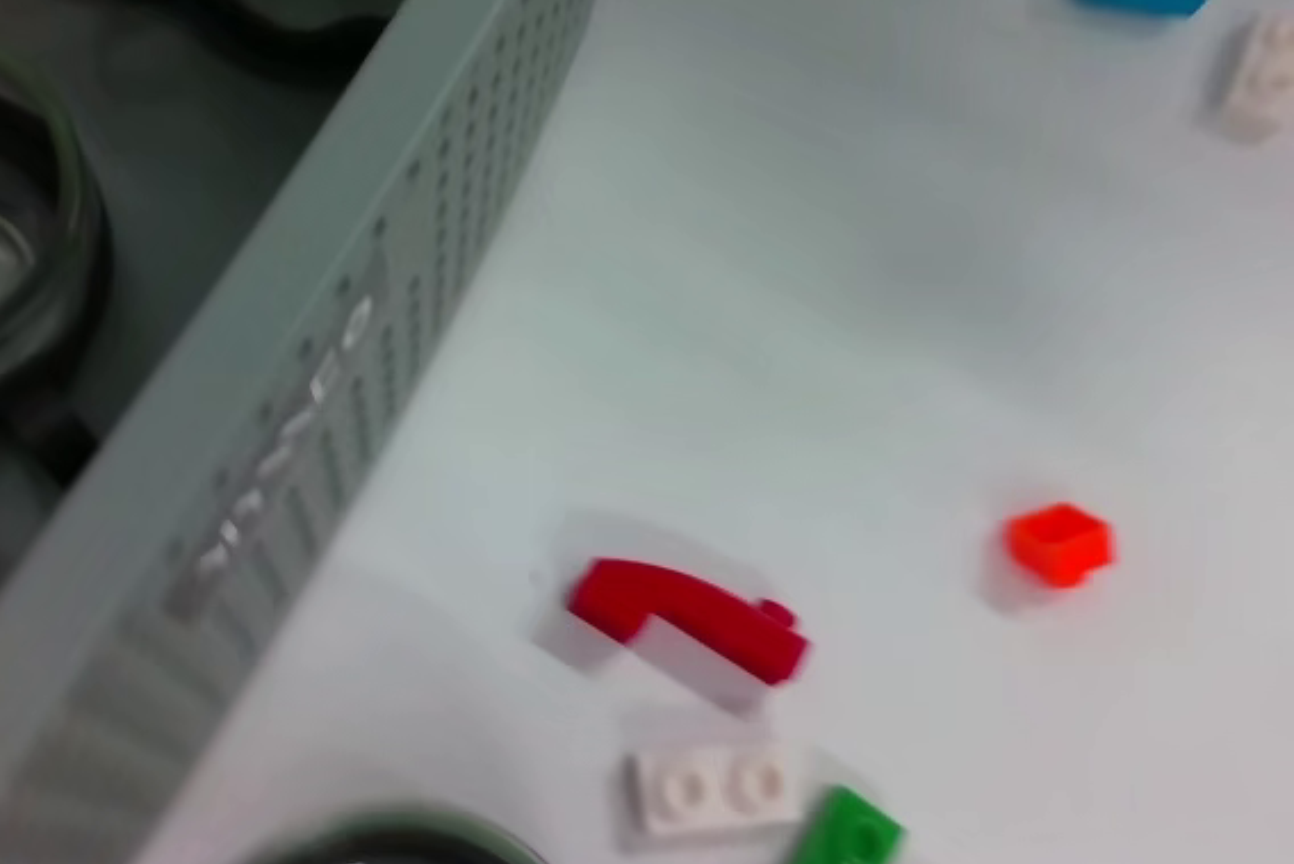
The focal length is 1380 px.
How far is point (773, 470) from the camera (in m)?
0.315
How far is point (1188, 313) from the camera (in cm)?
34.1
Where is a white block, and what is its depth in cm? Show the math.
Location: (709, 787)
Opposite edges: (631, 796), (806, 781)
Size in pixels = √((806 - 631)² + (796 - 781)²) = 176 px
True size ≈ 3.7 cm
Depth = focal length · true size / size in pixels = 1380 · 3.7 / 176 = 29.0 cm
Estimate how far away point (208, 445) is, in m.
0.141
